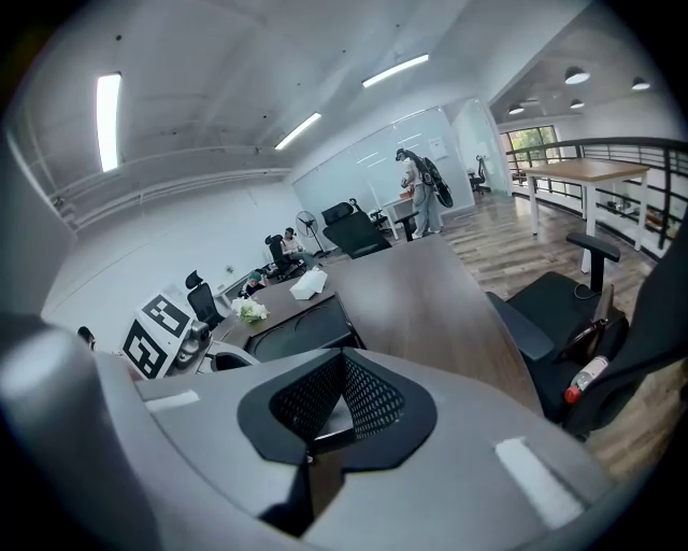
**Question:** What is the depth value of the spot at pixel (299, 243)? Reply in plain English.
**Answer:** 385.4 cm, roughly.

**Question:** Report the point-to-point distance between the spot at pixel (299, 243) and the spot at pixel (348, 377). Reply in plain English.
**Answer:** My estimate is 399.1 cm.

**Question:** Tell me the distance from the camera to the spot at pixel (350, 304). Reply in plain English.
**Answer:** It's roughly 44.2 cm from the lens.

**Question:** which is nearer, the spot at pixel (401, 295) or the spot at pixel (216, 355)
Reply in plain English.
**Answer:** The closer one is the spot at pixel (216, 355).

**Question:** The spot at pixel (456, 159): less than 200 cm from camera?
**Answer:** no

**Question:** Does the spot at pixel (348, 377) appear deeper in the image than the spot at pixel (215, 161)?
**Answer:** no

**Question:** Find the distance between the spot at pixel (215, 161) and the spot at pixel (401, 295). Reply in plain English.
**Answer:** 439.4 cm or so.

